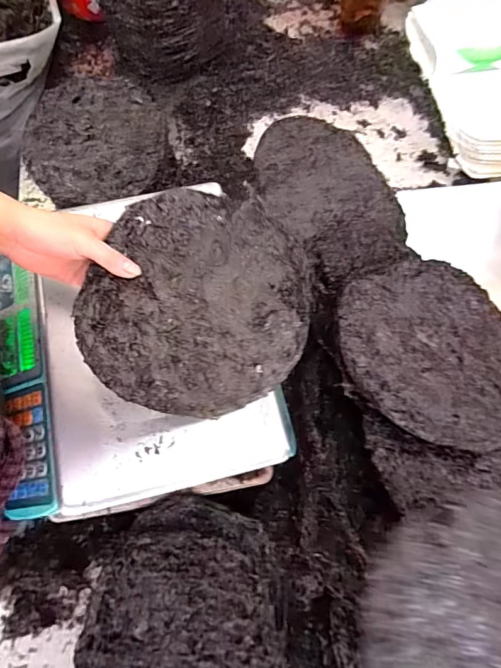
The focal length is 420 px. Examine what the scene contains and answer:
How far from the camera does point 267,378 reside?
1.098 feet

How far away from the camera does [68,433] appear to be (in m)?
0.434

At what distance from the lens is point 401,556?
1.120 ft

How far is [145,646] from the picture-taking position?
0.480 meters

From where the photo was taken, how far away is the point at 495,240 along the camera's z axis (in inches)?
29.72

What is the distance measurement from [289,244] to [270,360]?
107 millimetres

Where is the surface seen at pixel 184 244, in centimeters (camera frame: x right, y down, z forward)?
(-6.2, -8.6, 37.5)

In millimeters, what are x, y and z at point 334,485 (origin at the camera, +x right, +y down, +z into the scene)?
(84, 152, 489)

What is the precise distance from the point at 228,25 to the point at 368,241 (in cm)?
53.6

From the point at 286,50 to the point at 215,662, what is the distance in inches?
36.41

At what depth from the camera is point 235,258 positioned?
1.221 feet

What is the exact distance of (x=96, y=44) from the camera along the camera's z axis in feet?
2.240

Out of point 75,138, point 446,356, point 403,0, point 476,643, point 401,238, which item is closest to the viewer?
point 476,643

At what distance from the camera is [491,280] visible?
0.742 meters

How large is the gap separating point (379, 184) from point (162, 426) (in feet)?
1.513

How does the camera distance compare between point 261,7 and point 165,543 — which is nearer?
point 165,543

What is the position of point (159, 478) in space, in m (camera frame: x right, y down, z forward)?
(-0.093, 0.137, 0.436)

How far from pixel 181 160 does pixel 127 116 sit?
147 mm

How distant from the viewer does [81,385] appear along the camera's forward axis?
439 millimetres

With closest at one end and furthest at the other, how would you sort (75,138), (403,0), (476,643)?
(476,643), (75,138), (403,0)

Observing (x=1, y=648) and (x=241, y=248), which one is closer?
(x=241, y=248)

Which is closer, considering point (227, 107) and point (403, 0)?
point (227, 107)

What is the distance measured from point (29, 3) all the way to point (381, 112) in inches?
25.60
